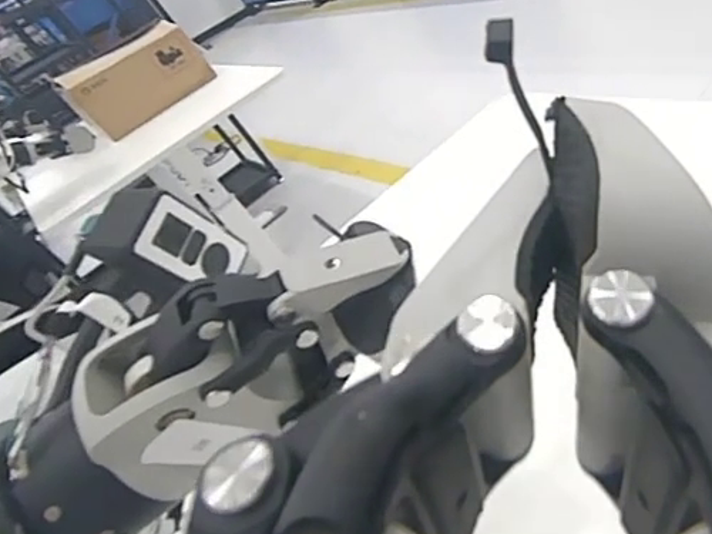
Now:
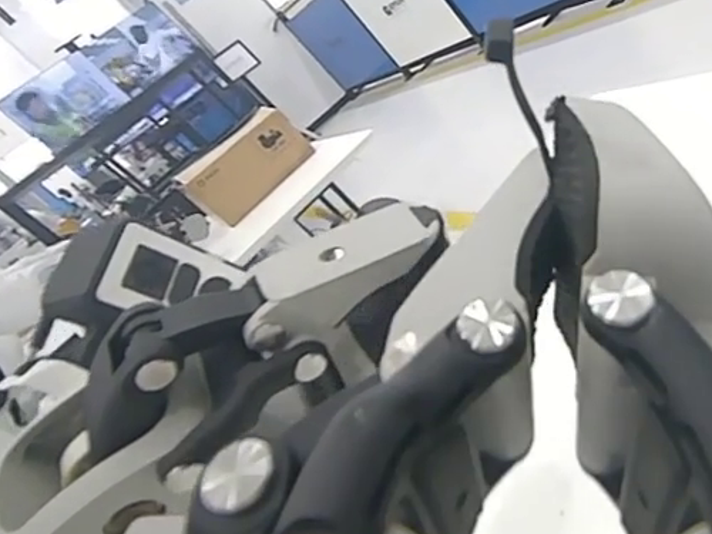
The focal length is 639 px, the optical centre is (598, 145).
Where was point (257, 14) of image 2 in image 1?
out of view
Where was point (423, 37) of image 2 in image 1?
out of view
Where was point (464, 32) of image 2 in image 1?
out of view
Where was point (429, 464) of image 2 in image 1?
on the gripper
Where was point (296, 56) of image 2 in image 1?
out of view
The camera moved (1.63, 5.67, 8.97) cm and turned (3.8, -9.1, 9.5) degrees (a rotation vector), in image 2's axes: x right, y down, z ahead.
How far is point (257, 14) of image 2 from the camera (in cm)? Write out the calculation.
In image 1: out of view, so can't triangulate
Depth by eye ≈ 453.8 cm
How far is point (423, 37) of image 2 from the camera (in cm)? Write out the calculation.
In image 1: out of view, so can't triangulate
Depth by eye ≈ 429.0 cm
